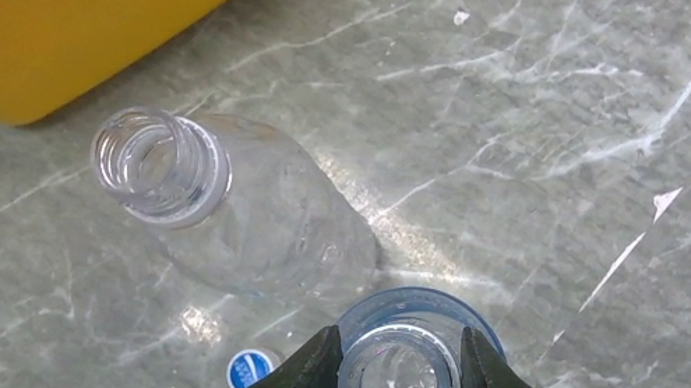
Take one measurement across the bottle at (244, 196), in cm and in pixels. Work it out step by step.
True size ≈ 6.0 cm
Opposite edges: (176, 265), (297, 145)
Apparent size = sqrt((297 - 176)^2 + (265 - 145)^2) = 170 px
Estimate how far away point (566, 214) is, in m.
0.339
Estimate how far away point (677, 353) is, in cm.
32.4
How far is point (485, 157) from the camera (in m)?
0.348
